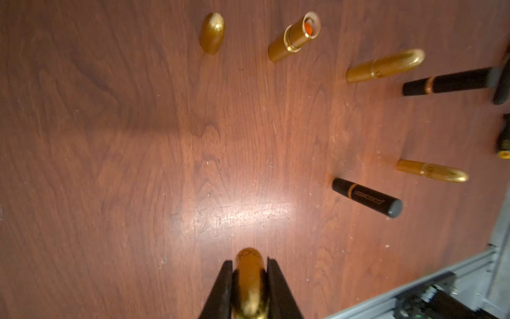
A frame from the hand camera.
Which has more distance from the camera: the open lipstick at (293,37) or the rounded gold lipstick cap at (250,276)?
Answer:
open lipstick
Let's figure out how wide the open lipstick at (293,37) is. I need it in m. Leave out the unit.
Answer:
0.021
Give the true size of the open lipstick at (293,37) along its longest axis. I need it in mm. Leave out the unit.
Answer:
55
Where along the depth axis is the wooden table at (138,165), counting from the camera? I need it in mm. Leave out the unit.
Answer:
169
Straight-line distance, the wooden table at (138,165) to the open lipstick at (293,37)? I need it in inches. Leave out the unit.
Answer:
6.9
